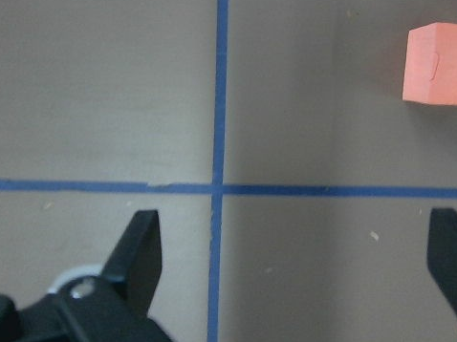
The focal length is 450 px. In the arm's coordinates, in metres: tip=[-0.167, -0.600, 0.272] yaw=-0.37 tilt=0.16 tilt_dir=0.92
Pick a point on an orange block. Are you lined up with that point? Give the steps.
Orange block: at (456, 62)
Spot straight below the gripper: (268, 141)
Error right in the image: about 0.143 m
Error up in the image: about 0.067 m
Image right, in the arm's axes = (cos(yaw), sin(yaw)) = (cos(-0.37), sin(-0.37)) = (0.932, -0.362)
Image up, in the arm's axes = (-sin(yaw), cos(yaw)) = (0.362, 0.932)
Move = error right * image right + error up * image up = 0.143 * (0.932, -0.362) + 0.067 * (0.362, 0.932) = (0.158, 0.011) m
Target = tip + move = (-0.167, -0.600) + (0.158, 0.011) = (-0.009, -0.589) m
Length of the move = sqrt(0.158^2 + 0.011^2) = 0.158 m
Lined up (within 0.02 m)? 0.158 >= 0.02, so no
